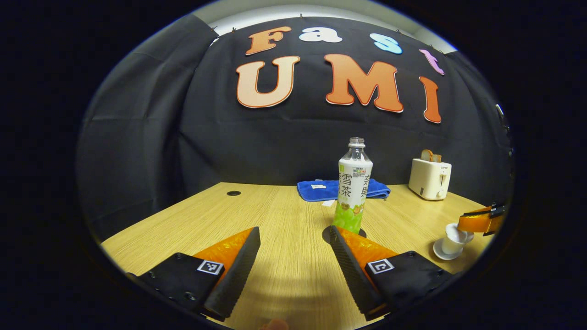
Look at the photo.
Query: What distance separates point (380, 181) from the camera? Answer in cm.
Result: 56.5 centimeters
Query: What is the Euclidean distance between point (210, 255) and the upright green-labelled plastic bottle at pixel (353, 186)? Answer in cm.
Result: 21.7 centimeters
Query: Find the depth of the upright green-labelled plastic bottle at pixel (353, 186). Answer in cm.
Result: 22.0 centimeters
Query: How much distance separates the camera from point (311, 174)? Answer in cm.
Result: 60.6 centimeters
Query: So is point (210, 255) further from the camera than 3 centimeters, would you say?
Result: yes
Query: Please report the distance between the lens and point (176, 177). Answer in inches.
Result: 25.2 inches
